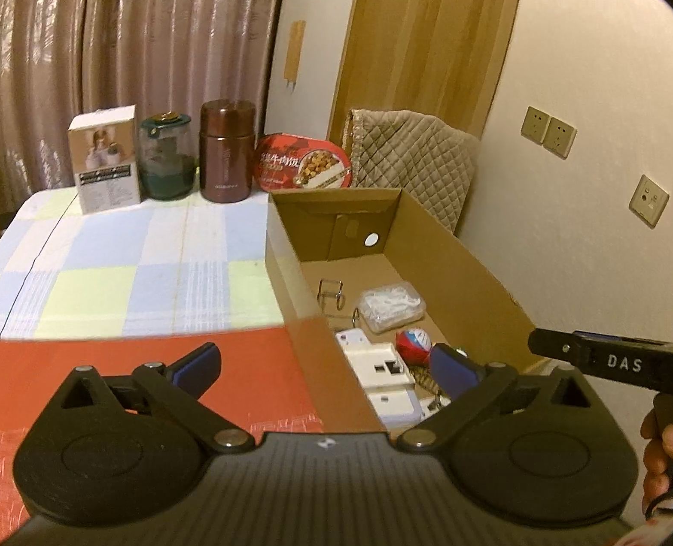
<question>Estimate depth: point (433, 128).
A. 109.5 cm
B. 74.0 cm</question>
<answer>B</answer>
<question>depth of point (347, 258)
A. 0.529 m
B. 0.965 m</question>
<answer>A</answer>
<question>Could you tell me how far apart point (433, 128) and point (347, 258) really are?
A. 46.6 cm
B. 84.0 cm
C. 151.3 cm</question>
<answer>A</answer>
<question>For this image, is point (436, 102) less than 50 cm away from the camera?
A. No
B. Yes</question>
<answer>A</answer>
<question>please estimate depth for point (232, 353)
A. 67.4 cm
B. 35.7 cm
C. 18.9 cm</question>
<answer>B</answer>
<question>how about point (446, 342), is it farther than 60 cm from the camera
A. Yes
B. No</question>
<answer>B</answer>
